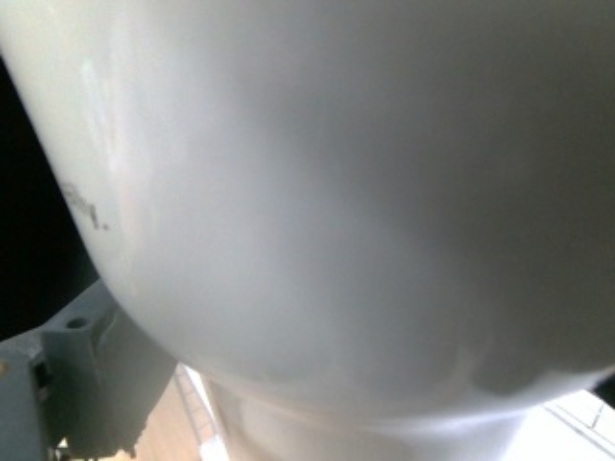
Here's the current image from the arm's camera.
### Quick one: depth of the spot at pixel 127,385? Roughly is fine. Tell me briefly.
From where the picture was taken, the spot at pixel 127,385 is about 8 centimetres away.

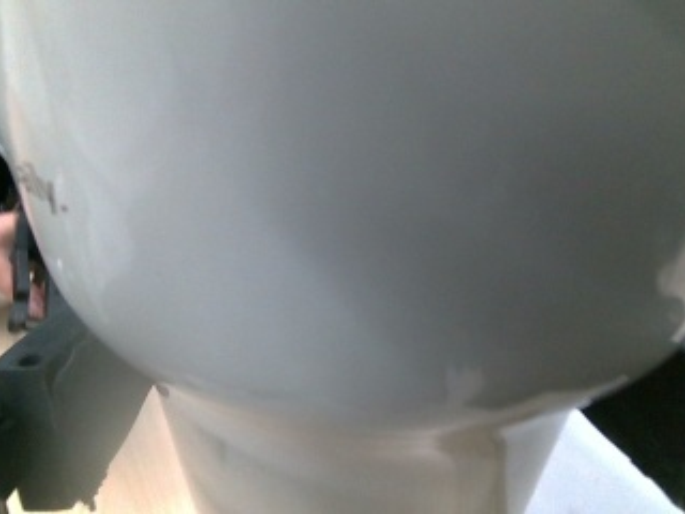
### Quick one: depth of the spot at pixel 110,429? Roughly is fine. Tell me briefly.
From where the picture was taken, the spot at pixel 110,429 is about 8 centimetres away.

